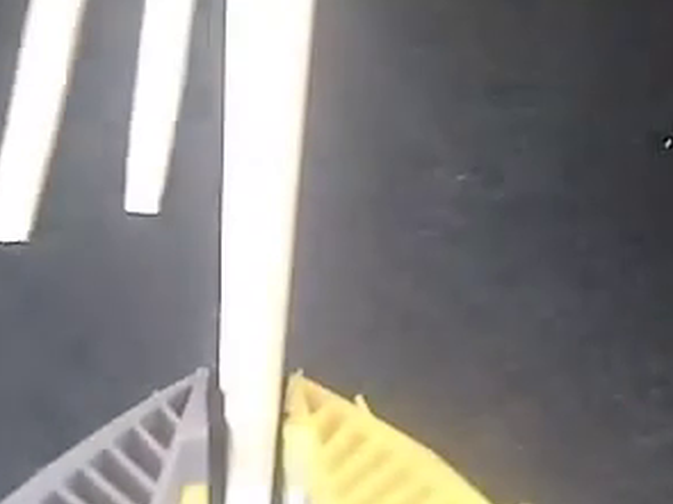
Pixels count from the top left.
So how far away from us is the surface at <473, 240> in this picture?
Approx. 18.9 centimetres
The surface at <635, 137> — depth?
Approx. 18.1 centimetres
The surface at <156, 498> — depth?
Approx. 10.5 centimetres
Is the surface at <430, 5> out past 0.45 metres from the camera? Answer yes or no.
No
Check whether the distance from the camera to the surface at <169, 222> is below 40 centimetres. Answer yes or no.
Yes
